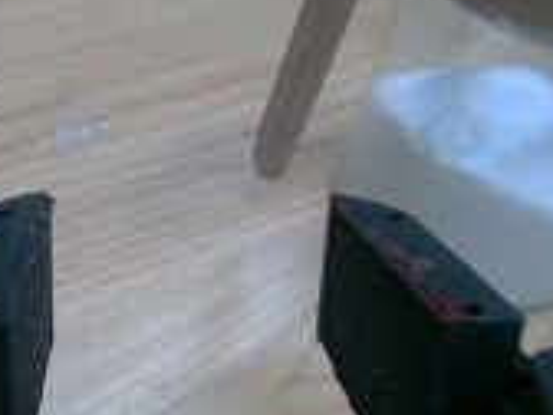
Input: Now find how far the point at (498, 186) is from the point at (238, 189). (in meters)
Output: 0.075 meters
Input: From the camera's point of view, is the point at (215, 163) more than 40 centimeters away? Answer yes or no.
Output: no
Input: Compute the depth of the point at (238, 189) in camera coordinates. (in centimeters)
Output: 22.5 centimeters
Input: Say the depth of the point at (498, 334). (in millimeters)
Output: 77 millimeters
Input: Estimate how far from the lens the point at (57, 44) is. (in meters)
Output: 0.268 meters
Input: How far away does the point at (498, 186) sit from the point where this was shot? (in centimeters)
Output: 18.8 centimeters
